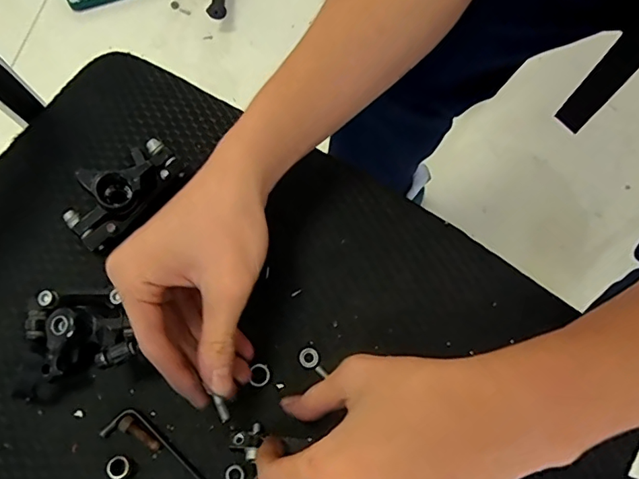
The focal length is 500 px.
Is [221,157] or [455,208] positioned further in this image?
[455,208]

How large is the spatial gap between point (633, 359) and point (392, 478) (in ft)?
0.386

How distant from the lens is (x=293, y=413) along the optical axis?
11.59 inches

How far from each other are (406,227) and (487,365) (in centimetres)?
13.5

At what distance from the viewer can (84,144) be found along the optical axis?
0.359 m

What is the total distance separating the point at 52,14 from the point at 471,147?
0.857m

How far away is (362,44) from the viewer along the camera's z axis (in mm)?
292

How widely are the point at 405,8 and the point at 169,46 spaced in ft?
2.692

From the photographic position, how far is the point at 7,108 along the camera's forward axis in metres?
0.353

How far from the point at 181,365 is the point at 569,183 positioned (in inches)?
33.39

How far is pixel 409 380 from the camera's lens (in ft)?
0.795

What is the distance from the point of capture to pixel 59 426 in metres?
0.298

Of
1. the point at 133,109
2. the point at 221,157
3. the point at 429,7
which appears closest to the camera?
the point at 221,157

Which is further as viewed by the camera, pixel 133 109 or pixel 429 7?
pixel 133 109

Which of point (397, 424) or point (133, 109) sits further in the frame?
point (133, 109)

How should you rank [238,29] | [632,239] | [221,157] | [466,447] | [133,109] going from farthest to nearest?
[238,29] > [632,239] > [133,109] > [221,157] > [466,447]

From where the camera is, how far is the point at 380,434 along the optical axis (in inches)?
8.91

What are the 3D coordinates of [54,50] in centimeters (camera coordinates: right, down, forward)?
(-52.3, -37.3, 95.7)

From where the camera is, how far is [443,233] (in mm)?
358

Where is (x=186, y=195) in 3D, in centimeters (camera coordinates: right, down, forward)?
(-7.3, -2.4, 27.0)

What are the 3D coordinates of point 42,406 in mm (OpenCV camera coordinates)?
(-172, 103, 300)

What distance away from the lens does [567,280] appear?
32.93 inches

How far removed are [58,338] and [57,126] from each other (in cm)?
17.2
